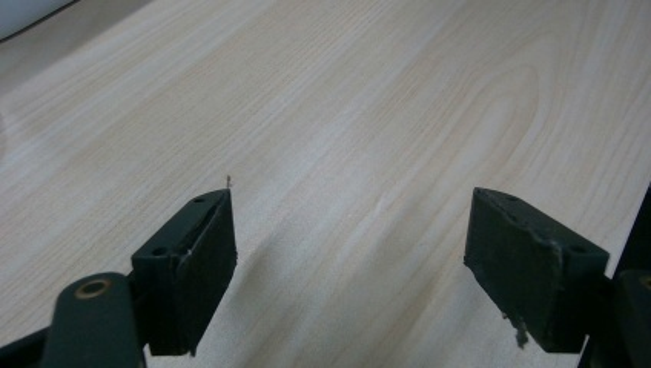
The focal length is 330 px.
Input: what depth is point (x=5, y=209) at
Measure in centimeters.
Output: Point (x=5, y=209) sits about 12 centimetres away.
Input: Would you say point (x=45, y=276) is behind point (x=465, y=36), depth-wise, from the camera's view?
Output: No
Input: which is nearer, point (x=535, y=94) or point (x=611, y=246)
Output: Point (x=611, y=246), by the look of it.
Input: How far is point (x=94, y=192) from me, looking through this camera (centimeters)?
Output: Somewhere near 13 centimetres.
